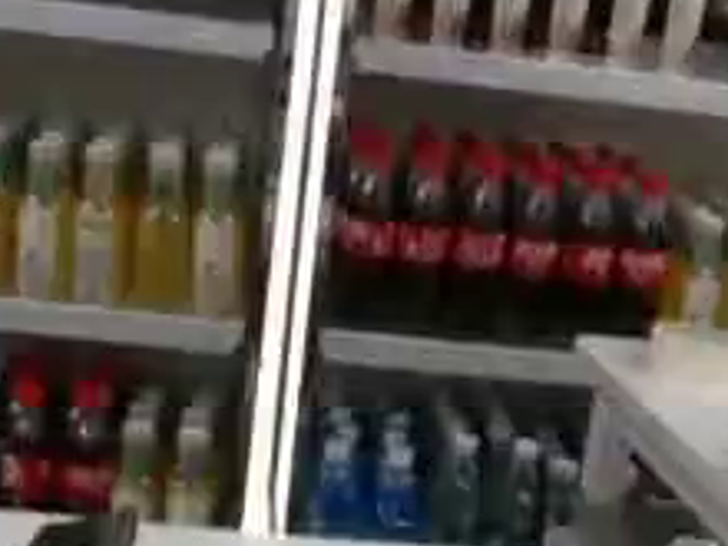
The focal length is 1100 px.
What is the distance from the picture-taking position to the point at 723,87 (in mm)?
1366

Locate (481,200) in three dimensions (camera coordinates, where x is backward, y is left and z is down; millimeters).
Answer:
(-1371, -145, -90)

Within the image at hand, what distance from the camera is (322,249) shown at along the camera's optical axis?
1242 millimetres

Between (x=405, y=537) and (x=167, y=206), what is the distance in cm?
51.7

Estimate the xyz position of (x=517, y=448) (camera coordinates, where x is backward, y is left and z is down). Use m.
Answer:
(-1.421, -0.198, 0.227)

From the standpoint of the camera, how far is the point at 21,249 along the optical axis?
52.09 inches

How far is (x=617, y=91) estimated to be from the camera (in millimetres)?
1355

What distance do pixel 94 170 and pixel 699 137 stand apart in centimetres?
94.0

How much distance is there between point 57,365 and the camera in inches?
58.18

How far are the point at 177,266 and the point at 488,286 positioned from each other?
1.283ft

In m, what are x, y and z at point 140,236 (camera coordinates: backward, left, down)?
(-1.340, 0.275, -0.044)

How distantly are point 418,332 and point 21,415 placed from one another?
0.503 metres

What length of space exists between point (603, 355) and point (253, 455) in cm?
41.5

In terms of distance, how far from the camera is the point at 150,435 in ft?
4.489

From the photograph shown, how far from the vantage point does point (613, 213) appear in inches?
54.80

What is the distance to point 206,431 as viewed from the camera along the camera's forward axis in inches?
54.92

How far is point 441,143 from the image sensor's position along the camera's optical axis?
147.2 cm

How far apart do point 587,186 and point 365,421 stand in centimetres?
43.7
